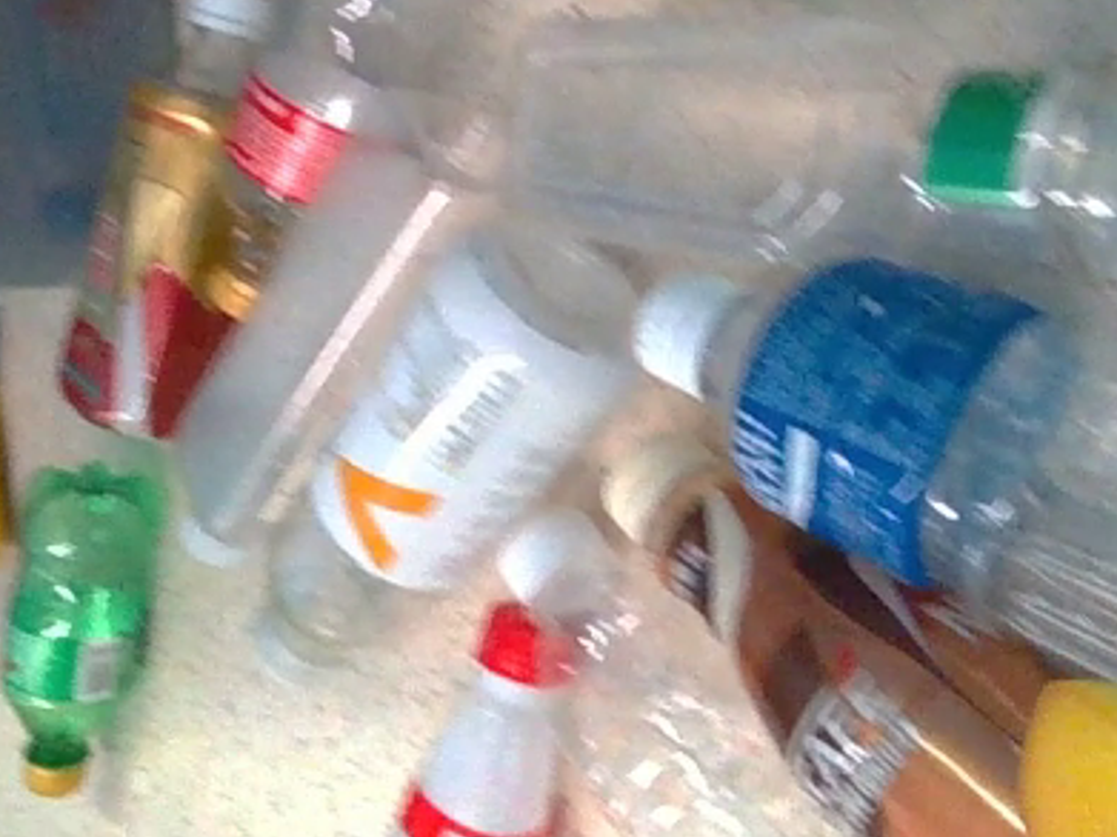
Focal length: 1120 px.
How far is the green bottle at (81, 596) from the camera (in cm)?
54.3
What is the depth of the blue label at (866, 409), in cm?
23.5
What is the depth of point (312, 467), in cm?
35.2
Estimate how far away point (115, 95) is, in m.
0.51
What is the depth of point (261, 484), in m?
0.39
